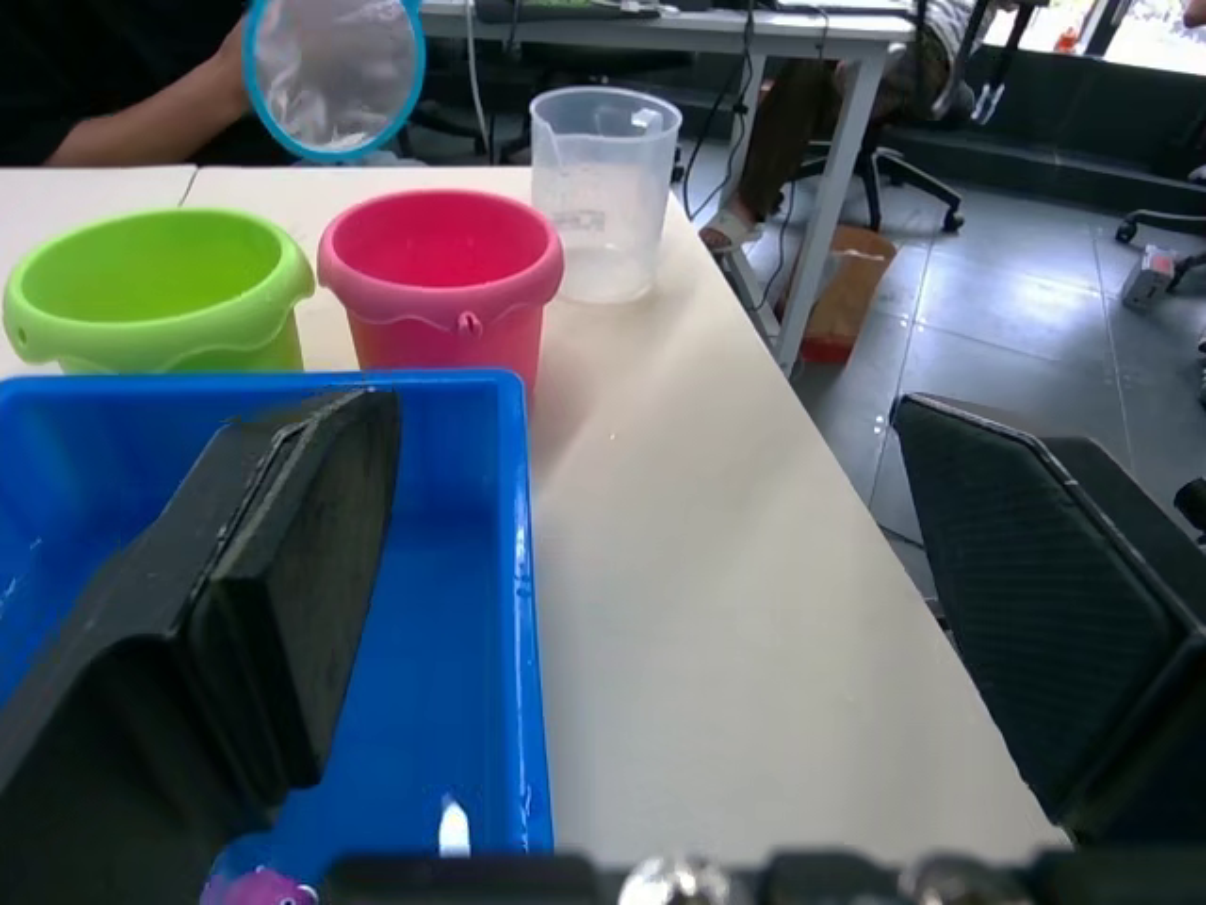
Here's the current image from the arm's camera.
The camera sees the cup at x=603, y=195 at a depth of 17.8 in.
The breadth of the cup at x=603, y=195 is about 3.5 in.
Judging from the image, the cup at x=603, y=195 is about 5.4 in long.
